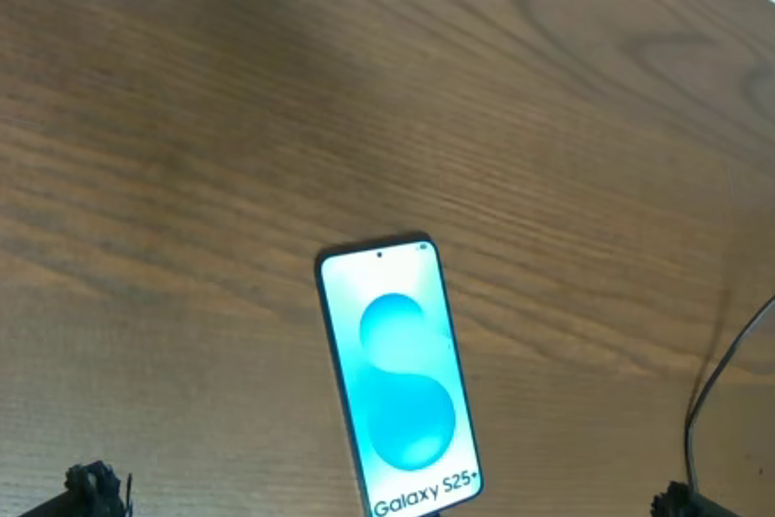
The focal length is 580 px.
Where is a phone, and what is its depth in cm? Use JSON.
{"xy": [380, 281], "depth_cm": 32.2}
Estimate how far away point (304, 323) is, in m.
0.313
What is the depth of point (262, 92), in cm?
30.9
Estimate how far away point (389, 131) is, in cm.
34.0
